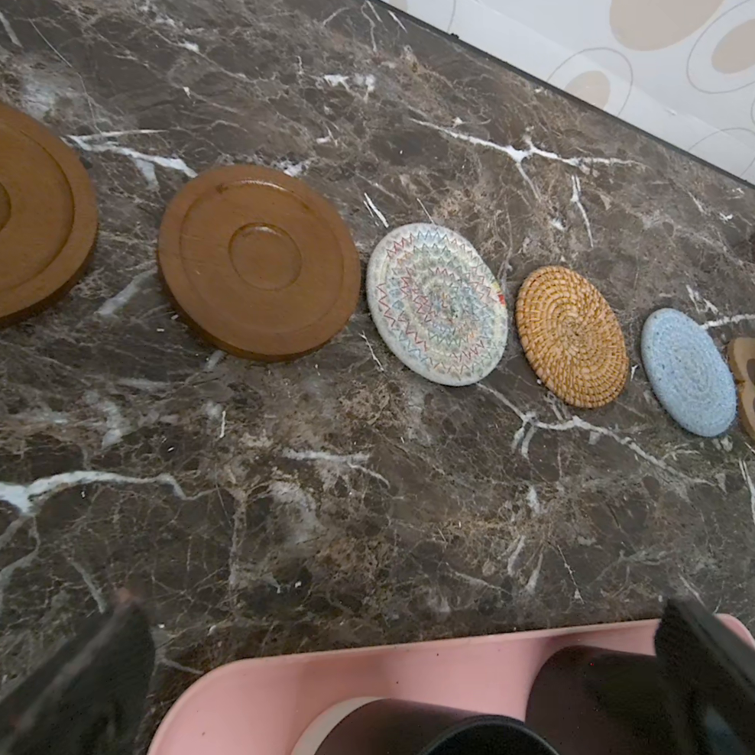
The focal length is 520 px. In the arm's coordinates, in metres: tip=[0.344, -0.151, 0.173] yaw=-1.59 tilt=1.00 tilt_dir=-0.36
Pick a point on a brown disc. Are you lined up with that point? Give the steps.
Brown disc: pixel (256, 251)
Going straight down, the gripper lands at: (226, 622)
Gap right in the image ≈ -0.010 m (as if seen from straight overhead; perspective puts the point's pixel right of the landing spot)
Gap up in the image ≈ 0.172 m
Image right, in the arm's axes = (cos(yaw), sin(yaw)) = (cos(-1.59), sin(-1.59)) = (-0.019, -1.000)
Image up, in the arm's axes = (-sin(yaw), cos(yaw)) = (1.000, -0.019)
Move = gap right × image right + gap up × image up = -0.010 × (-0.019, -1.000) + 0.172 × (1.000, -0.019) = (0.172, 0.007) m
Goal = tip + move = (0.344, -0.151) + (0.172, 0.007) = (0.516, -0.144) m
Distance to move = √(0.172² + 0.007²) = 0.172 m
Lined up (within 0.02 m)? 0.172 ≥ 0.02, so no
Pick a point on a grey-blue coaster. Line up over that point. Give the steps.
Grey-blue coaster: pixel (684, 365)
Going straight down, the gripper lands at: (226, 622)
Gap right in the image ≈ 0.348 m
Gap up in the image ≈ 0.175 m
Image right, in the arm's axes = (cos(yaw), sin(yaw)) = (cos(-1.59), sin(-1.59)) = (-0.019, -1.000)
Image up, in the arm's axes = (-sin(yaw), cos(yaw)) = (1.000, -0.019)
Move = gap right × image right + gap up × image up = 0.348 × (-0.019, -1.000) + 0.175 × (1.000, -0.019) = (0.168, -0.351) m
Goal = tip + move = (0.344, -0.151) + (0.168, -0.351) = (0.512, -0.502) m
Distance to move = √(0.168² + (-0.351)²) = 0.389 m
Lined up before moving (within 0.02 m)? 0.389 ≥ 0.02, so no
